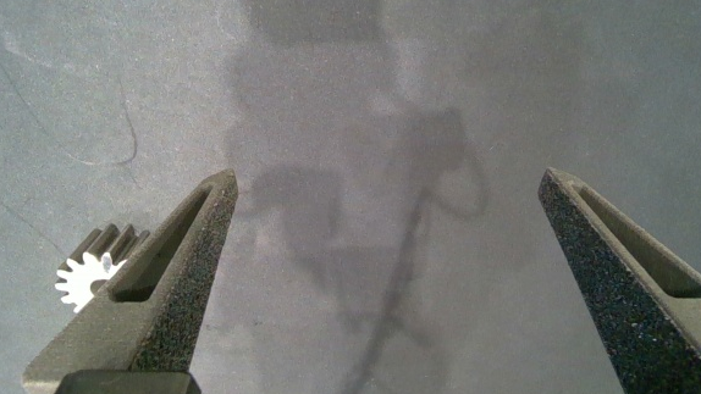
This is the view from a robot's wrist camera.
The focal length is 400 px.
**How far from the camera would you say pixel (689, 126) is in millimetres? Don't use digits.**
two hundred thirty-eight millimetres

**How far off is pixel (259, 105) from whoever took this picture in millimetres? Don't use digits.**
two hundred twelve millimetres

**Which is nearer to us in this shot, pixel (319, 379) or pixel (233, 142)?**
pixel (233, 142)

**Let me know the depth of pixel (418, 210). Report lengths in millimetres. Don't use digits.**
two hundred forty-nine millimetres

